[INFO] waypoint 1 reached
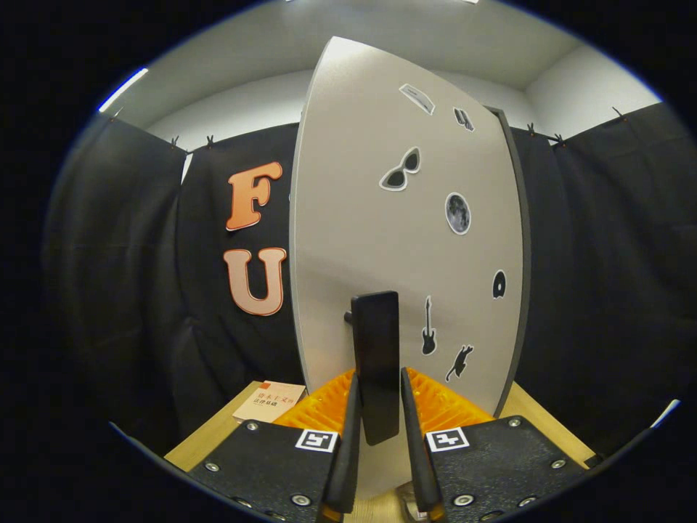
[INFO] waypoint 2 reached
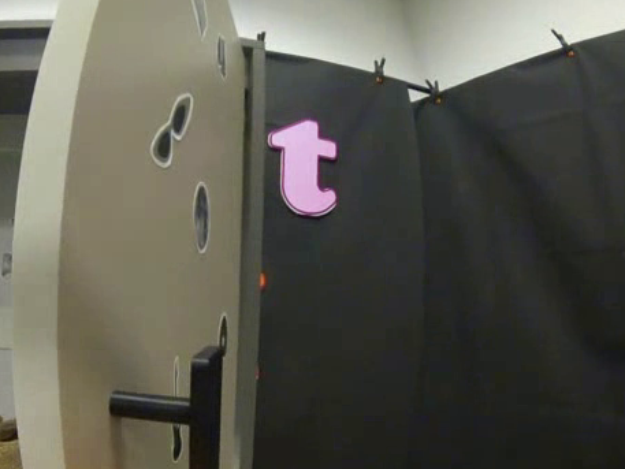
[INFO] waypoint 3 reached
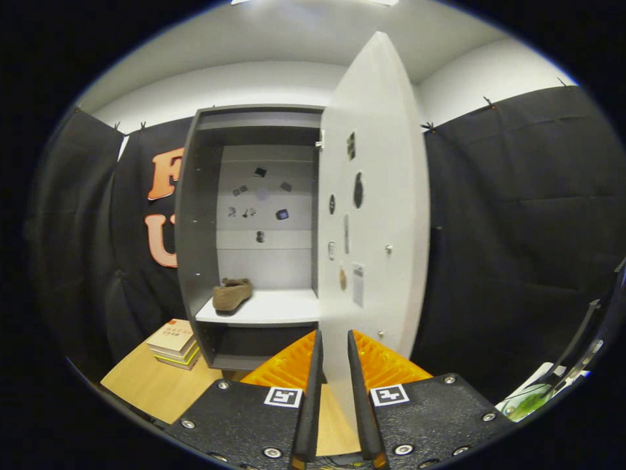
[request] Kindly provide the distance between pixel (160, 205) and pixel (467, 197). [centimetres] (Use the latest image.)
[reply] 141.2 cm.
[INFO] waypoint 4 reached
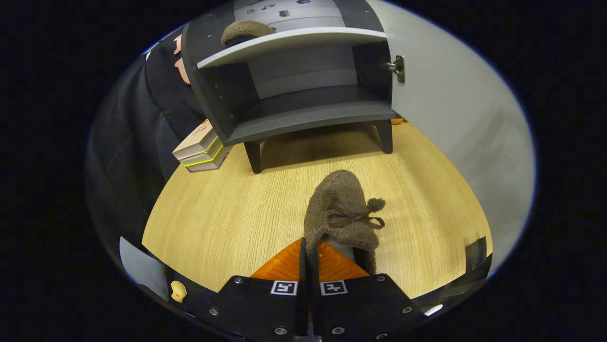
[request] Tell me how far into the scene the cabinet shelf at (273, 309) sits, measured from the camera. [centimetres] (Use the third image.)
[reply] 52.2 cm.
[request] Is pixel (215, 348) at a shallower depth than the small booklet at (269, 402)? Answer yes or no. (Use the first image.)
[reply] No.
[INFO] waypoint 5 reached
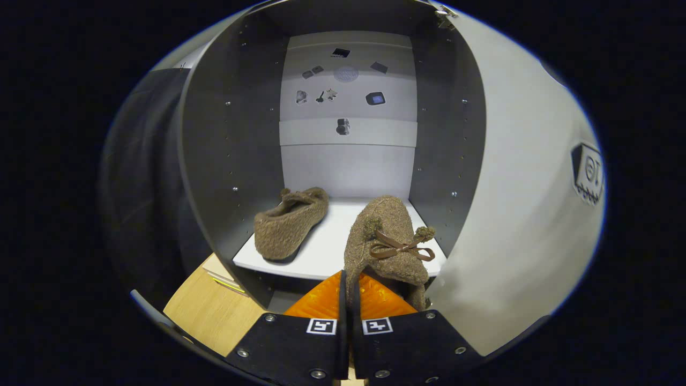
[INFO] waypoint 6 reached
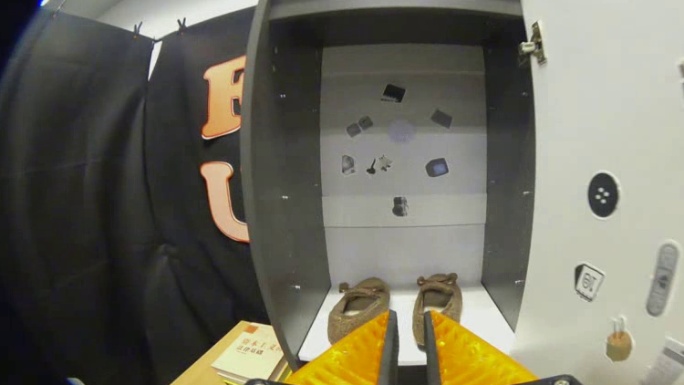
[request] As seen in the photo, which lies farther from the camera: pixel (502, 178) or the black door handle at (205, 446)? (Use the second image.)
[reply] Pixel (502, 178).
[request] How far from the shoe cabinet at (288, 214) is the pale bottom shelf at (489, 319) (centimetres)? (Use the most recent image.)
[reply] 39.2 cm.
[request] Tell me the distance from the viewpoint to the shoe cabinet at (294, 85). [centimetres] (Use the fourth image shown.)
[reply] 43.3 cm.
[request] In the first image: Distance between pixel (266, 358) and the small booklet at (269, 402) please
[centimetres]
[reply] 29.6 cm.
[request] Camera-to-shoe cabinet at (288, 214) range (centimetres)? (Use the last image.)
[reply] 43.5 cm.
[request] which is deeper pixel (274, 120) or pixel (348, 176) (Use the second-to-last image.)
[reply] Pixel (348, 176).
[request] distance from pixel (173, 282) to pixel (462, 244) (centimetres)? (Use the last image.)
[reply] 100.7 cm.
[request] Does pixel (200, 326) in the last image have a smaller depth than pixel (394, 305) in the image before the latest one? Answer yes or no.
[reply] No.
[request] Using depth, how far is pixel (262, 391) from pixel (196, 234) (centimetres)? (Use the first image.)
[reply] 75.7 cm.
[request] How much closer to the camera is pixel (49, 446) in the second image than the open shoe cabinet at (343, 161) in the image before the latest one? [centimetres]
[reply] 33.7 cm.
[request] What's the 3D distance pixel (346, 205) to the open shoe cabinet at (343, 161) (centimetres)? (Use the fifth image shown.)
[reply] 12.7 cm.
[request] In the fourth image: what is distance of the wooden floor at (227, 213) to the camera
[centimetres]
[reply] 28.9 cm.
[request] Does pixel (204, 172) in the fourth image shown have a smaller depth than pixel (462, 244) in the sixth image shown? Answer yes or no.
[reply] Yes.
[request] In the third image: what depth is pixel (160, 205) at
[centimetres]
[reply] 80.4 cm.
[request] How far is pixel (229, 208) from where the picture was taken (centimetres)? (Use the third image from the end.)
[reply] 29.9 cm.
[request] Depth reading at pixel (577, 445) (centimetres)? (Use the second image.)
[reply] 70.9 cm.
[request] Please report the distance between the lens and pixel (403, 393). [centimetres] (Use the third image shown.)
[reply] 5.5 cm.
